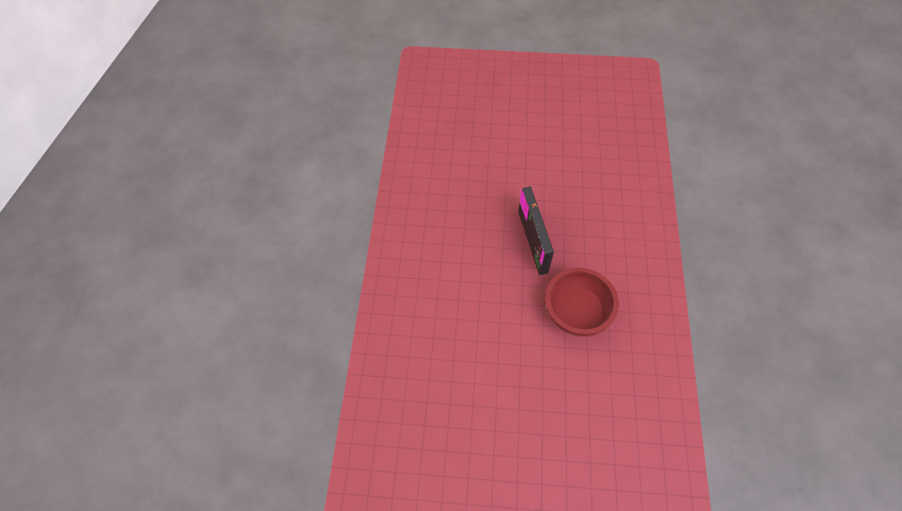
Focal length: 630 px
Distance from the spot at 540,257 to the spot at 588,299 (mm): 57 mm
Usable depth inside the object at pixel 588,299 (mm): 17 mm
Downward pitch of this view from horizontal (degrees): 60 degrees
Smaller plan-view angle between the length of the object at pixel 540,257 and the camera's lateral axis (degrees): 77 degrees
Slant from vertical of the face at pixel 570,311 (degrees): 90 degrees
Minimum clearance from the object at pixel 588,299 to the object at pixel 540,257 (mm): 12 mm
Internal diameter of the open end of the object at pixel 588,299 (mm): 54 mm
